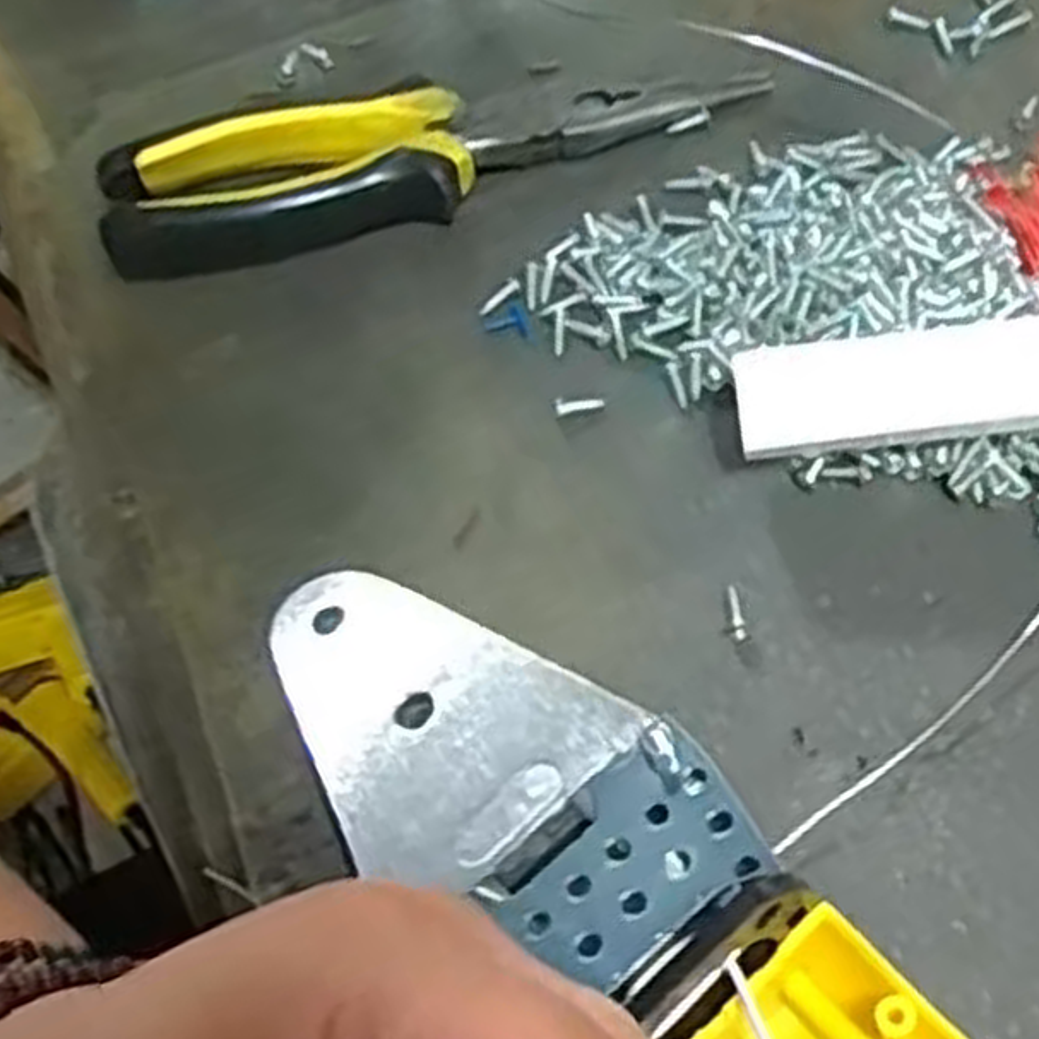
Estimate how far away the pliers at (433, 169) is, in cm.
37.7
